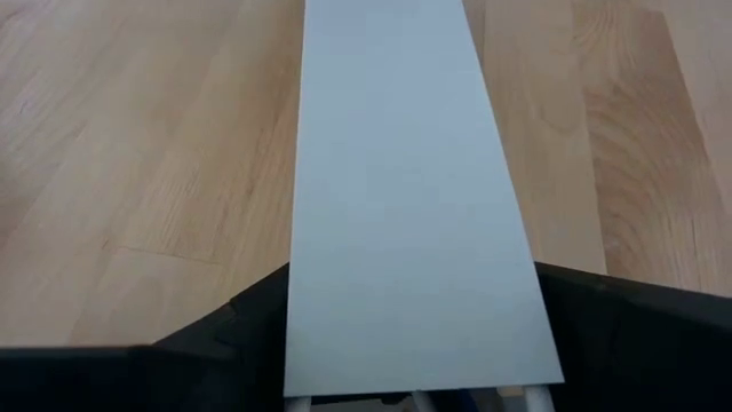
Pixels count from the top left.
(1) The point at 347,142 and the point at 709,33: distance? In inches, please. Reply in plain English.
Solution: The real-world distance between the point at 347,142 and the point at 709,33 is approximately 7.8 inches.
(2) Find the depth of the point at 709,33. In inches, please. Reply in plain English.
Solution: The depth of the point at 709,33 is 6.9 inches.
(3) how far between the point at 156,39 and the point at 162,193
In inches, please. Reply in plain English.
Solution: A straight line from the point at 156,39 to the point at 162,193 would be 3.9 inches long.
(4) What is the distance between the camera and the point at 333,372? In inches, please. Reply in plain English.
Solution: The photo places the point at 333,372 at a depth of 2.8 inches.
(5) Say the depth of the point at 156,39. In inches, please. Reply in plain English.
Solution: The point at 156,39 appears at a camera distance of 7.5 inches.
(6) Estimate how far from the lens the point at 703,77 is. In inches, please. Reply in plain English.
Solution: The point at 703,77 lies at roughly 6.4 inches from the camera.
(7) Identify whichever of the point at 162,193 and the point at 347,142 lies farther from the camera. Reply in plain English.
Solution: Between the point at 162,193 and the point at 347,142, the object deeper in the scene is the point at 162,193.
